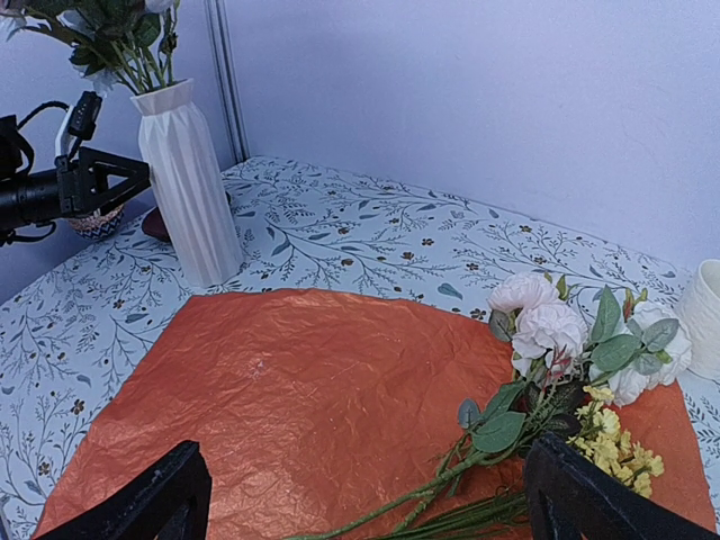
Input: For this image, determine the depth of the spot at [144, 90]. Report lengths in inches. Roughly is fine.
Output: 13 in
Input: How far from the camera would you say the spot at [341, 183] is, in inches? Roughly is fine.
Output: 26 in
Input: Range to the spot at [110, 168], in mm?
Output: 325 mm
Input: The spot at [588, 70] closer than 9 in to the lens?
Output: no
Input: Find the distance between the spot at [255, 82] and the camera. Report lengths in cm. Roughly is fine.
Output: 71 cm
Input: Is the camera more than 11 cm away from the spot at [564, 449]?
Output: no
